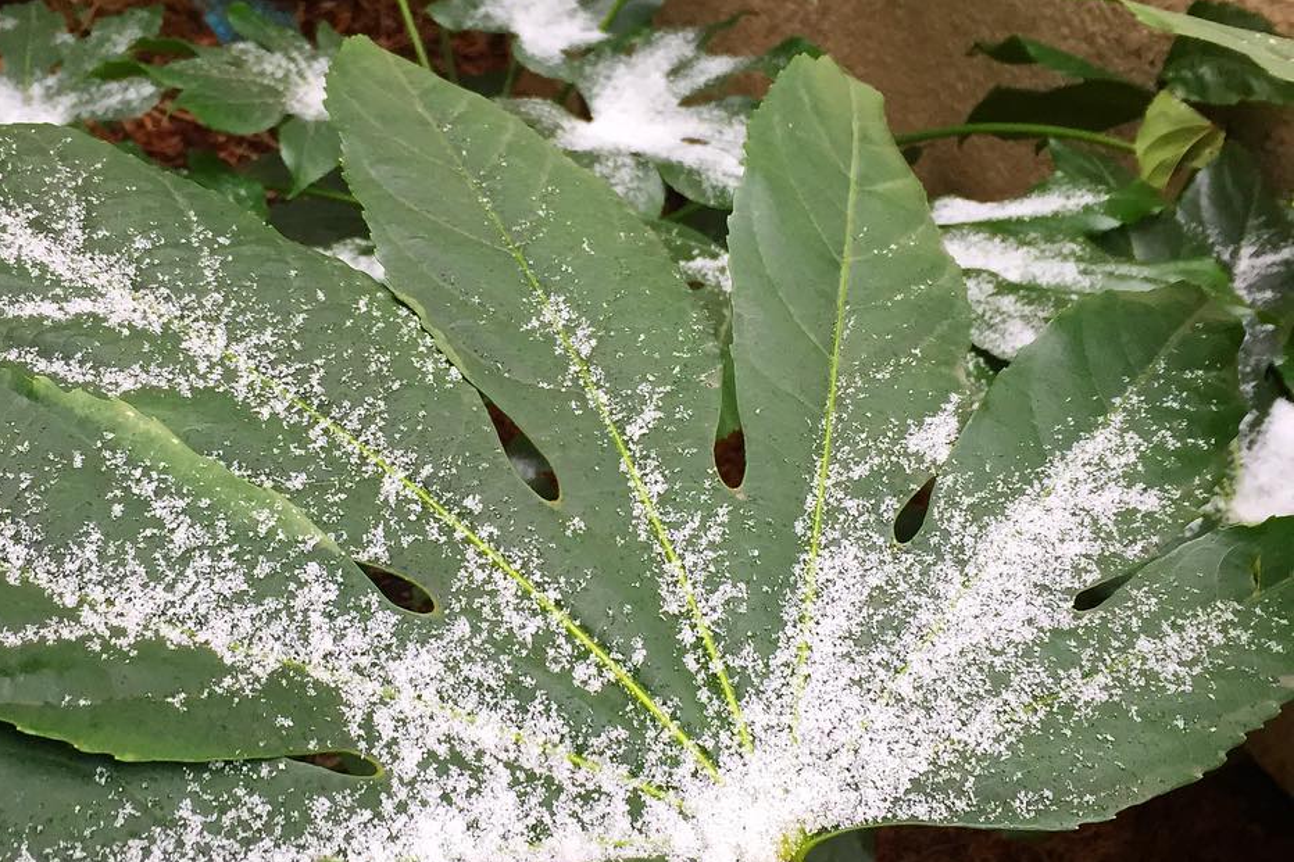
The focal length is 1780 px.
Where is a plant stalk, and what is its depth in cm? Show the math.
Pixel: (1014, 128)
Edge pixels: (897, 135), (1130, 143)
Apparent size = sqrt((1130 - 897)^2 + (143 - 135)^2) = 233 px
Physical size ≈ 12.2 cm
Depth = focal length * physical size / apparent size = 1780 * 12.2 / 233 = 93.2 cm
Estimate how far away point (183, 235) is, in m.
0.652
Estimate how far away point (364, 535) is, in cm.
62.7
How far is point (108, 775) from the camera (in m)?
0.588
